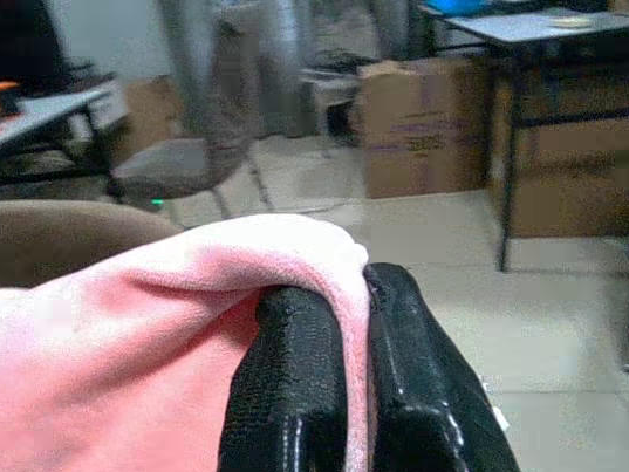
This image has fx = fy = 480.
The camera is separated from point 52,437 by 10.3cm.
The estimated depth of point 239,390 from the camera is 6.5cm.
The vector from point 624,355 to point 239,390 has a length of 132.2cm.
Between point 624,355 and point 221,241, the greater distance from the camera belongs to point 624,355.
Depth comparison of point 27,442 and point 351,357: the farther is point 27,442.
Point 0,123 is at a depth of 115.4cm.
The vector from point 27,442 to point 351,357 has a length of 8.1cm.
